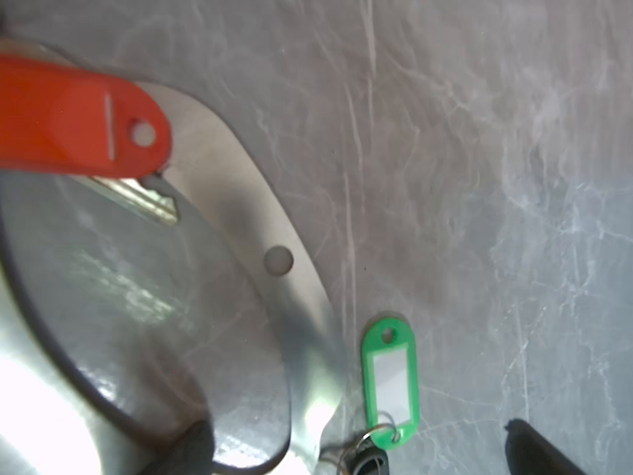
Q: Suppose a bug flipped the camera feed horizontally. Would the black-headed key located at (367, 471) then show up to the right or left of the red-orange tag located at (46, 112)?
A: left
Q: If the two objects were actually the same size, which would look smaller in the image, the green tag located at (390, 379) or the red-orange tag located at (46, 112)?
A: the green tag
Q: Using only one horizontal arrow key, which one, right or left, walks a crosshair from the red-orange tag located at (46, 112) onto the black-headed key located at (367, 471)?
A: right
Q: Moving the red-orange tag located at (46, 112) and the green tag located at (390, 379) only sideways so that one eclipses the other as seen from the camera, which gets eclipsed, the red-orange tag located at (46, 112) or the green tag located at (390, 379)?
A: the green tag
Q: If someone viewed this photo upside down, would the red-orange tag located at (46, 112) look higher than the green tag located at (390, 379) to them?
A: no
